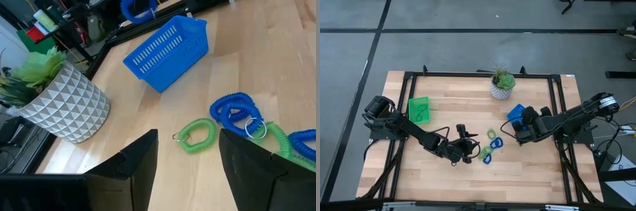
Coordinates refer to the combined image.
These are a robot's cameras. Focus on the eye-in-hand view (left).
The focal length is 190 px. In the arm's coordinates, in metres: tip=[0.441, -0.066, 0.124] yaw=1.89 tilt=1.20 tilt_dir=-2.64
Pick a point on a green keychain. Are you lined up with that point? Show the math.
Green keychain: pixel (198, 135)
Spot straight below the gripper: (234, 209)
Gap right in the image ≈ -0.026 m
Gap up in the image ≈ 0.098 m
Image right, in the arm's axes = (cos(yaw), sin(yaw)) = (cos(1.89), sin(1.89)) = (-0.314, 0.949)
Image up, in the arm's axes = (-sin(yaw), cos(yaw)) = (-0.949, -0.314)
Move = gap right × image right + gap up × image up = -0.026 × (-0.314, 0.949) + 0.098 × (-0.949, -0.314) = (-0.085, -0.055) m
Target = tip + move = (0.441, -0.066) + (-0.085, -0.055) = (0.356, -0.121) m
Length of the move = √((-0.085)² + (-0.055)²) = 0.101 m
Lined up (within 0.02 m)? 0.101 ≥ 0.02, so no
